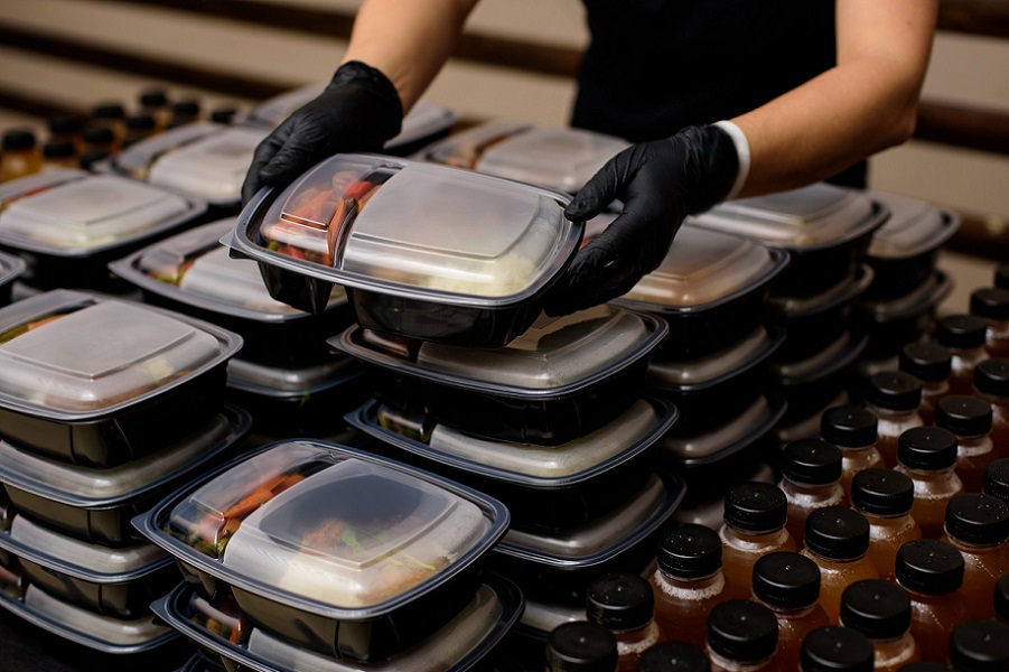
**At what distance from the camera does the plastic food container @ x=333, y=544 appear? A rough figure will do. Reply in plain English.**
The camera is separated from the plastic food container @ x=333, y=544 by 91 cm.

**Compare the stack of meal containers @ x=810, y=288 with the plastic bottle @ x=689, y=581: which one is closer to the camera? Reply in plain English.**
Of the stack of meal containers @ x=810, y=288 and the plastic bottle @ x=689, y=581, the shallower in depth is the plastic bottle.

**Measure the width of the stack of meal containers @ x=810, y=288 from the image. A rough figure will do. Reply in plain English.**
The estimated width of the stack of meal containers @ x=810, y=288 is 19 cm.

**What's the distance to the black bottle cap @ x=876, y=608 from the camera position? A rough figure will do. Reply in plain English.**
From the lens, the black bottle cap @ x=876, y=608 is about 87 cm away.

